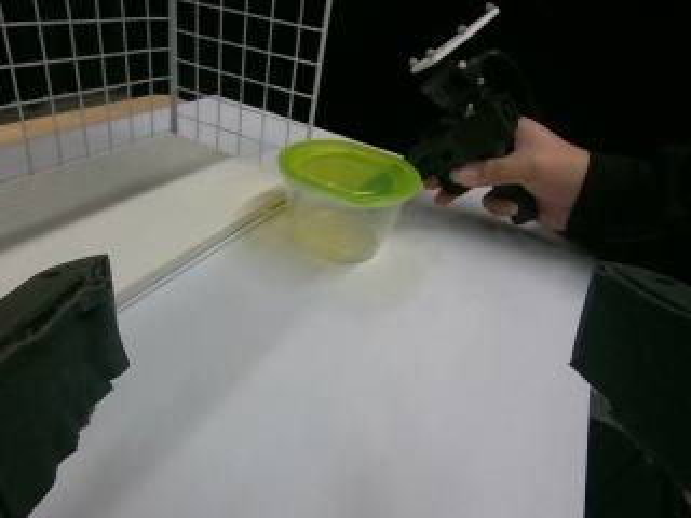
Compute the norm of the vector from the surface at (x=461, y=475) to the surface at (x=638, y=184). A rough figure will do. -> About 27 centimetres
Which one is closer to the lens, the surface at (x=299, y=285) or the surface at (x=417, y=67), in this image? -> The surface at (x=299, y=285)
How far off is the surface at (x=249, y=400) from the surface at (x=547, y=393)? A rough figure will do. -> About 17 centimetres
The surface at (x=547, y=393) is it farther from camera than the surface at (x=249, y=400)? (yes/no) -> Yes
Please report the distance between the lens and the surface at (x=638, y=184). A rough figure will do. -> About 37 centimetres
how far between the surface at (x=299, y=285) and the surface at (x=93, y=434)
A rough figure will do. -> About 15 centimetres
